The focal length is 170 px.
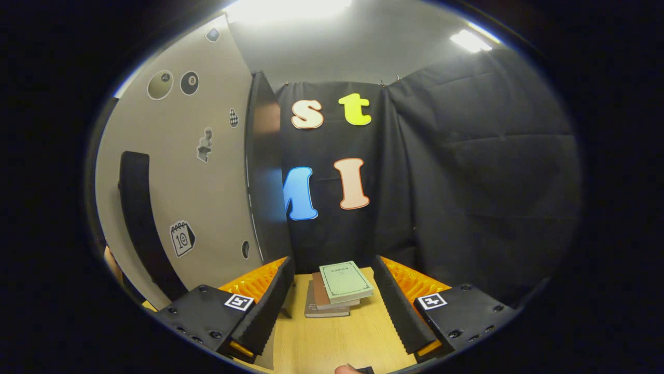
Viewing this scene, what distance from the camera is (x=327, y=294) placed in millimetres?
490

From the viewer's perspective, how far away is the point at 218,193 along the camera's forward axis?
0.217m

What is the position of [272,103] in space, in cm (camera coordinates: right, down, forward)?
(-21.5, -35.4, 48.2)

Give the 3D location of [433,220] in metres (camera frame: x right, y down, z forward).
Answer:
(0.505, 0.168, 0.704)

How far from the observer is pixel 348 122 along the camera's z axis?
0.848 m

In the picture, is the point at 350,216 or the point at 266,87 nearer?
the point at 266,87

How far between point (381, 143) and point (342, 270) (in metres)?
0.762

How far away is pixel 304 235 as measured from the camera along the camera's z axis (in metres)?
0.782

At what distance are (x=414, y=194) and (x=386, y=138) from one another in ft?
1.239

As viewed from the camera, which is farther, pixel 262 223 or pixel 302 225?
pixel 302 225

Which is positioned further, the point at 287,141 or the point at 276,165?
the point at 287,141

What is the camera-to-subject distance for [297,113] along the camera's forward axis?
0.806m

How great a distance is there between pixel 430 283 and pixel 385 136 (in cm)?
91.2

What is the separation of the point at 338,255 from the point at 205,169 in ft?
2.586

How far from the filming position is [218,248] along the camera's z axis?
19.0cm

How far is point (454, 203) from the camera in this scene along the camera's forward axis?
24.35 inches

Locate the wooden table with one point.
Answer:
(337, 343)

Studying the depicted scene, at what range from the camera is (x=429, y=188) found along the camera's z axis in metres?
0.722
